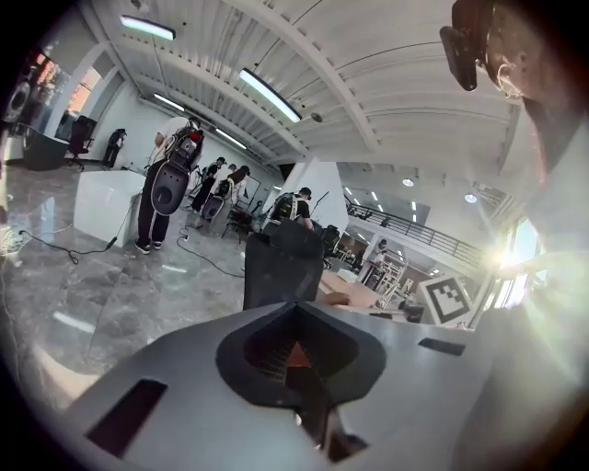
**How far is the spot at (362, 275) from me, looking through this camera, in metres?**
Along the camera's viewing axis, the spot at (362, 275) is 3.901 m out.

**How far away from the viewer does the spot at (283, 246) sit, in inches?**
The range from the camera to the spot at (283, 246) is 28.7 in.

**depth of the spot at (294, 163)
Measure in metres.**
The distance from the camera to the spot at (294, 163) is 4.493 m.

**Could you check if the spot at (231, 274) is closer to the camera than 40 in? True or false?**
false

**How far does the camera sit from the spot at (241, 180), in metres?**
Measured from the camera, the spot at (241, 180) is 2.620 m away.

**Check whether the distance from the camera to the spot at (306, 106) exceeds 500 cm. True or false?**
false

